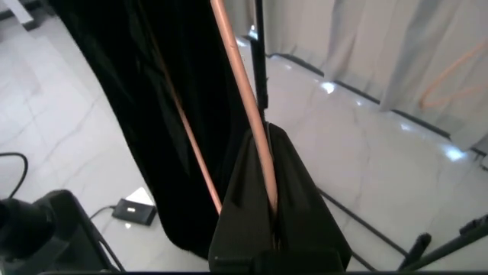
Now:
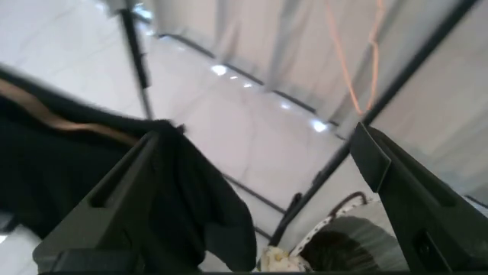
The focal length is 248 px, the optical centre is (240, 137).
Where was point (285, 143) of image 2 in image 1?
[407, 171]
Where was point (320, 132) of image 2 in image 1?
[456, 161]
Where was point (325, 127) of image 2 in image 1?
[463, 155]
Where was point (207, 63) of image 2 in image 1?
[315, 80]
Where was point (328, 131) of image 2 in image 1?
[467, 160]
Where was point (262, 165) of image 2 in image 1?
[377, 194]
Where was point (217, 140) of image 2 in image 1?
[326, 161]
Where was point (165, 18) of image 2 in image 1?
[276, 39]
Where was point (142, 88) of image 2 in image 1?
[262, 109]
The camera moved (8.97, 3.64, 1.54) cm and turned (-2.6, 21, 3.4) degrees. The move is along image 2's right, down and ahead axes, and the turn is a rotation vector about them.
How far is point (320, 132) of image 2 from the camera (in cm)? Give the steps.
In image 1: (456, 161)
Lens distortion: too large to triangulate
Depth ~ 151.1 cm
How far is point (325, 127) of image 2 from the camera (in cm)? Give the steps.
In image 1: (463, 155)
Lens distortion: too large to triangulate
Depth ~ 153.1 cm
